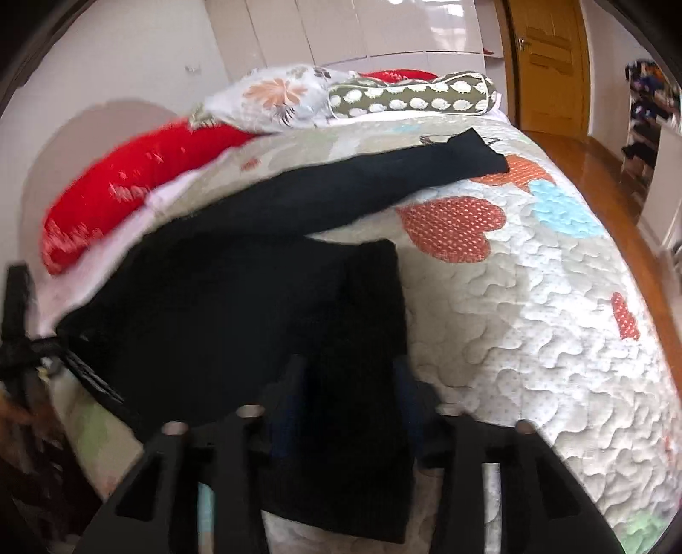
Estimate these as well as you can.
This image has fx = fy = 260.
**Question:** In terms of distance from the camera, by what margin does the pillows at (273,96) exceed the quilt at (533,341)? A rough figure will do.
**Answer:** 0.44 meters

**Question:** Depth of the surface at (295,467) from the viewer? A rough figure will do.
**Answer:** 0.10 meters

**Question:** Is the surface at (368,383) nearer to the camera than the surface at (507,248), or the other way round?
**Answer:** the surface at (368,383)

**Question:** Distance of the surface at (392,332) from the lens? A rough figure will do.
**Answer:** 0.14 meters

**Question:** depth of the surface at (388,407)
A rough figure will do.
**Answer:** 0.11 meters

**Question:** How far does the camera sit from the surface at (451,365)? A rough figure will do.
**Answer:** 0.13 meters

